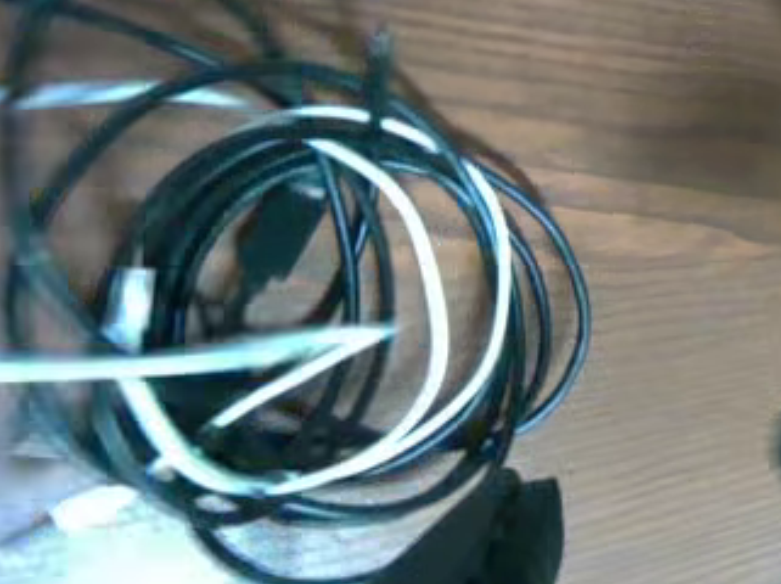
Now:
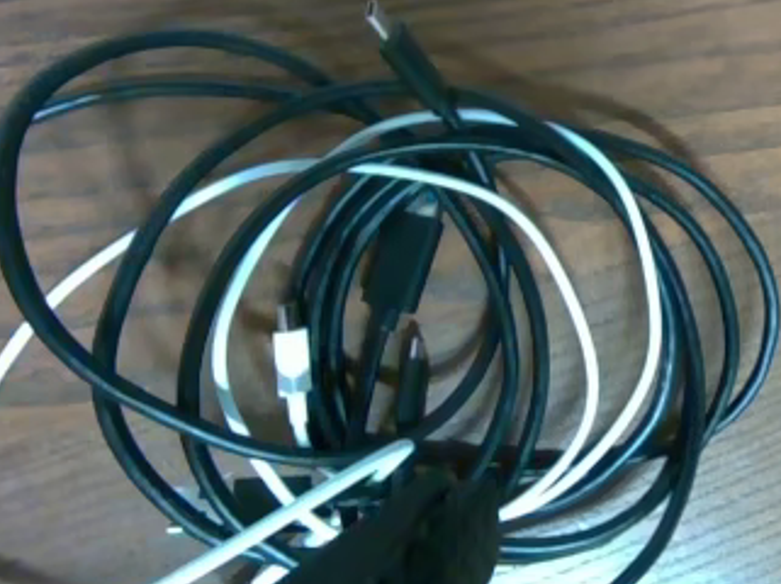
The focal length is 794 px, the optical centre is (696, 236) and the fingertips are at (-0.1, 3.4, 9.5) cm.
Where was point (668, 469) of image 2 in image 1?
[462, 463]
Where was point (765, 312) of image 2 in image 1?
[575, 346]
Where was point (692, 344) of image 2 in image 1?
[517, 359]
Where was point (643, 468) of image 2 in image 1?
[438, 459]
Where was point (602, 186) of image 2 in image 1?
[480, 212]
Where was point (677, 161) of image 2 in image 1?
[532, 205]
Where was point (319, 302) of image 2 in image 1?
[188, 250]
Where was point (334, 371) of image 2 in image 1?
[182, 297]
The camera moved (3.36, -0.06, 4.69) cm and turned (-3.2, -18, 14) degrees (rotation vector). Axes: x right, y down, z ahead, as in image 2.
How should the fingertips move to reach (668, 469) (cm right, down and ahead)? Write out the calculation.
Match in image 1: (462, 463)
Lens distortion: small
Corrected for the turn = (462, 463) rotated by (3.2, 18, -14) degrees = (770, 427)
Disparity in x = 770 − 668 = 102 px
Pixels from centre = 770 − 696 = 74 px
Depth = (focal length × move right − pixels from centre × move ahead) / disparity = (794 × 3.36 − 74 × 4.69) / 102 = (2667.84 − 347.06) / 102 = 2320.78 / 102 = 22.8 cm
Right of the camera = (x − centre x) × depth / focal length = (668 − 696) × 22.8 / 794 = -0.8 cm
Down from the camera = (y − centre y) × depth / focal length = (469 − 236) × 22.8 / 794 = 6.7 cm
From the fingertips = (right, down, depth) − fingertips = (-0.8, 6.7, 22.8) − (-0.1, 3.4, 9.5) = (-0.7, 3.3, 13.3) cm
Between the fingers? no
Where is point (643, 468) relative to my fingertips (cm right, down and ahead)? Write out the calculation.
Match in image 1: (438, 459)
Lens distortion: small
Corrected for the turn = (438, 459) rotated by (3.2, 18, -14) degrees = (748, 427)
Disparity in x = 748 − 643 = 105 px
Pixels from centre = 748 − 696 = 52 px
Depth = (focal length × move right − pixels from centre × move ahead) / disparity = (794 × 3.36 − 52 × 4.69) / 105 = (2667.84 − 243.88) / 105 = 2423.96 / 105 = 23.1 cm
Right of the camera = (x − centre x) × depth / focal length = (643 − 696) × 23.1 / 794 = -1.5 cm
Down from the camera = (y − centre y) × depth / focal length = (468 − 236) × 23.1 / 794 = 6.7 cm
From the fingertips = (right, down, depth) − fingertips = (-1.5, 6.7, 23.1) − (-0.1, 3.4, 9.5) = (-1.4, 3.3, 13.6) cm
Between the fingers? no
